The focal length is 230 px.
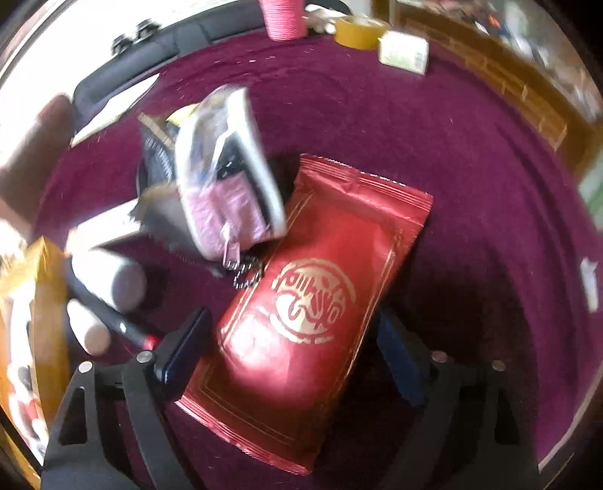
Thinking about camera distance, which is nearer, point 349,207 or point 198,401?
point 198,401

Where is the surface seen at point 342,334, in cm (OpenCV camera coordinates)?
(2.3, 3.9, 9.7)

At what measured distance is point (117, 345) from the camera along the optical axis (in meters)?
0.12

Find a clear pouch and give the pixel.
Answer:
(230, 181)

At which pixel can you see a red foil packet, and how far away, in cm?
(320,290), 10.3 cm

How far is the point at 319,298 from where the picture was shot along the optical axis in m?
0.10

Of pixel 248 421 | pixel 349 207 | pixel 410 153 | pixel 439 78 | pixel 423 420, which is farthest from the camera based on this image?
pixel 439 78

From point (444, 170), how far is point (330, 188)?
105 millimetres

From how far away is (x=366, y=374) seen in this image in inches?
4.07

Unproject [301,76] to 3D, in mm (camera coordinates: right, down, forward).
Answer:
(14, -216, 236)

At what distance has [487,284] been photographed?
108 millimetres

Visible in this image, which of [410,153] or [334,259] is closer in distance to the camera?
[334,259]

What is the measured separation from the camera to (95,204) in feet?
0.65

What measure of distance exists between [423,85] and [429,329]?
0.29 m

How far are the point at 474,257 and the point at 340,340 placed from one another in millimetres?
107

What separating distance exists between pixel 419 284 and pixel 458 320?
0.114ft

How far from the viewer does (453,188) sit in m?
0.14

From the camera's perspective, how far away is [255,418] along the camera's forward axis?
3.32 inches

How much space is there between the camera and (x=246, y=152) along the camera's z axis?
0.267 ft
